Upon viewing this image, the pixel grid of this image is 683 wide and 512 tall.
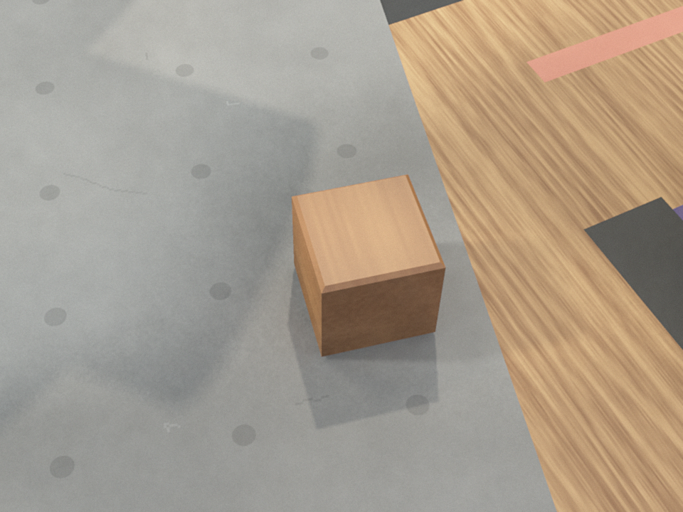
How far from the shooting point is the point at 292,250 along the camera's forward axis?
0.325m

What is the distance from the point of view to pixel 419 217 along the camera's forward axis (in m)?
0.289

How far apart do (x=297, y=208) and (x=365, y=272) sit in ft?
0.096

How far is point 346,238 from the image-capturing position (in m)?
0.284

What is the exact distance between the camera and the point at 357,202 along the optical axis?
11.51 inches

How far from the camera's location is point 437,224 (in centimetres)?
33.3

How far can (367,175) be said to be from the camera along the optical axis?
1.131 ft

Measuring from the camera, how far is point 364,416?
0.953 feet

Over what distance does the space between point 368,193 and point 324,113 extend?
0.076 metres

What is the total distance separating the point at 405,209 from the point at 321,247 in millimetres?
27

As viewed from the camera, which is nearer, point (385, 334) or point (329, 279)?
point (329, 279)

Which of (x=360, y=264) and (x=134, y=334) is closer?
(x=360, y=264)

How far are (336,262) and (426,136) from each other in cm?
9.3

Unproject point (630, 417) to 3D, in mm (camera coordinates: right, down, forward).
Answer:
(82, 45, 292)

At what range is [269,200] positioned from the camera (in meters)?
0.337

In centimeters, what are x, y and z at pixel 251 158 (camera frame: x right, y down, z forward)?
(-3.0, -3.3, 34.8)

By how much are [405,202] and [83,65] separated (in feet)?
0.488

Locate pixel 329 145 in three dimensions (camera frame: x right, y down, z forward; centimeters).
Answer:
(-0.4, -3.8, 35.3)

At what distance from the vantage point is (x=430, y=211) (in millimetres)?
336
